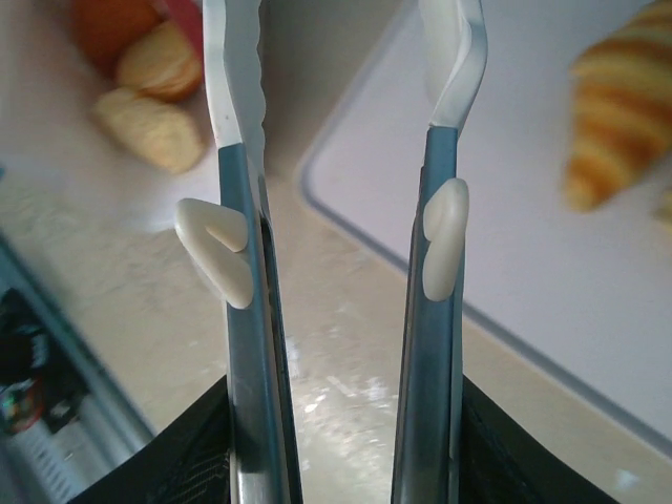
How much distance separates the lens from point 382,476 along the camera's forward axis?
0.304 metres

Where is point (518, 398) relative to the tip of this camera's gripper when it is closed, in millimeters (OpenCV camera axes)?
(122, 68, 181)

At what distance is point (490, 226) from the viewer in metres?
0.302

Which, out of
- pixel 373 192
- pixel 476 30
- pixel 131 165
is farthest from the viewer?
pixel 131 165

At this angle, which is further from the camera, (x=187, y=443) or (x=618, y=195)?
(x=618, y=195)

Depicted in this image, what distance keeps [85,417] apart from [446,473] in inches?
19.32

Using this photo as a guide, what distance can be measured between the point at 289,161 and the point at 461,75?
302 mm

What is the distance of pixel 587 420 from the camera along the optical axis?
0.850ft

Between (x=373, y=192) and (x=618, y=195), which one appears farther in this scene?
(x=373, y=192)

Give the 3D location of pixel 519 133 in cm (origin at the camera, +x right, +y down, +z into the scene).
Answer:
(13.6, -8.6, 30.4)

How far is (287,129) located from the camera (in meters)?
0.391

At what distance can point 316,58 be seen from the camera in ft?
1.283

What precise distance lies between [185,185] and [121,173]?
0.348 feet

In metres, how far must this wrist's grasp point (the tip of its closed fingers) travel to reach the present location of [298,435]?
0.271

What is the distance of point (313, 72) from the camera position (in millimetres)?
390

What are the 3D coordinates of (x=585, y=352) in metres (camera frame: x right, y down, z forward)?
(0.162, 0.067, 0.264)

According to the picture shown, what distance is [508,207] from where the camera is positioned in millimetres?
299

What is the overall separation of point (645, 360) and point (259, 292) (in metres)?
0.273

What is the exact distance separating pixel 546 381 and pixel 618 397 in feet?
0.133

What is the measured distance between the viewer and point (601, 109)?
250mm

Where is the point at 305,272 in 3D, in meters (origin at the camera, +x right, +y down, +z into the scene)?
(-0.027, 0.020, 0.359)

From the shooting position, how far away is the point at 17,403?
473 millimetres

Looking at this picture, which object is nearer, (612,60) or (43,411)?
(612,60)

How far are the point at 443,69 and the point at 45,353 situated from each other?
544 millimetres

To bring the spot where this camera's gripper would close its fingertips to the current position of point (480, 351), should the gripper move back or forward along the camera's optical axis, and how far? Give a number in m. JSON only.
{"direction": "forward", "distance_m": 0.196}

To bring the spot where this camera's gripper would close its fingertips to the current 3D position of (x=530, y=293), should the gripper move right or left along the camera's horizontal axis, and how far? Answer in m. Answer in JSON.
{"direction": "right", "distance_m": 0.133}

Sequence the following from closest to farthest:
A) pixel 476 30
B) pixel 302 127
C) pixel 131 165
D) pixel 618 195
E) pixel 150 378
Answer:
pixel 476 30 < pixel 618 195 < pixel 302 127 < pixel 150 378 < pixel 131 165
